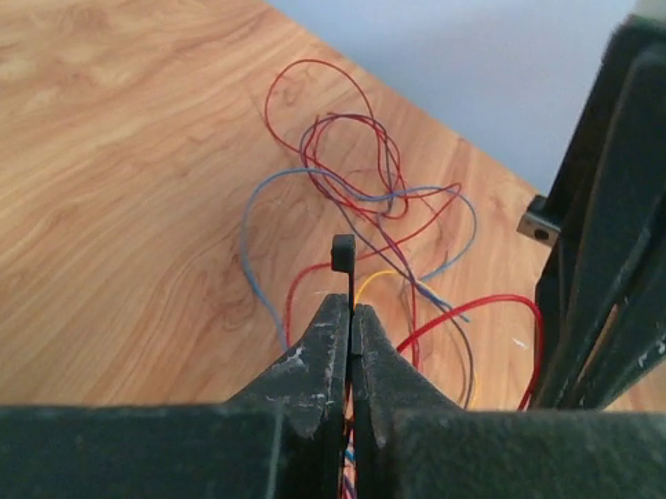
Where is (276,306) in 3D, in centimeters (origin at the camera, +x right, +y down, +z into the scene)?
(-3.0, 3.0, 28.8)

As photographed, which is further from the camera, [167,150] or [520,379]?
[520,379]

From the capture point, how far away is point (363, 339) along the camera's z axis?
0.110 m

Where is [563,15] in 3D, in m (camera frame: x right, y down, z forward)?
(0.253, -0.257, 0.577)

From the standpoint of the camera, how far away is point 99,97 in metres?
0.333

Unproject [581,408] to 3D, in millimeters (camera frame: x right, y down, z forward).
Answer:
(71, 45, 151)

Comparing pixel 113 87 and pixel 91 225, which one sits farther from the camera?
pixel 113 87

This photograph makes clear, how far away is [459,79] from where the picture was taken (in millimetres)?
641

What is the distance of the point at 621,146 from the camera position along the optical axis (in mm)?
146

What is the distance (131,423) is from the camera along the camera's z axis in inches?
1.33

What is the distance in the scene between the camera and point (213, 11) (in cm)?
50.1

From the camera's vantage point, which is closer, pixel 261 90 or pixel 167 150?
pixel 167 150

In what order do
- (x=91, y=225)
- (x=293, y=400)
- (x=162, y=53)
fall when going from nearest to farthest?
(x=293, y=400) < (x=91, y=225) < (x=162, y=53)

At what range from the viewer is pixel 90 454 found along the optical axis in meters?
0.033

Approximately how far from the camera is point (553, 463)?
31 millimetres

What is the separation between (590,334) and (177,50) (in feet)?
1.236

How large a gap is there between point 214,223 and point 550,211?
0.599ft

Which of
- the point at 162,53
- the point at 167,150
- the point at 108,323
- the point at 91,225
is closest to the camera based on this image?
the point at 108,323

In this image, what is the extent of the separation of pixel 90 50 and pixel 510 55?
1.495 ft

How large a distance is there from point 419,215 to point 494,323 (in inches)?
4.16

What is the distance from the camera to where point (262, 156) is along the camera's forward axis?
1.246 feet

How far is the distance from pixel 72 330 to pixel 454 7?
1.796ft

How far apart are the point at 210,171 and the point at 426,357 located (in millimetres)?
175
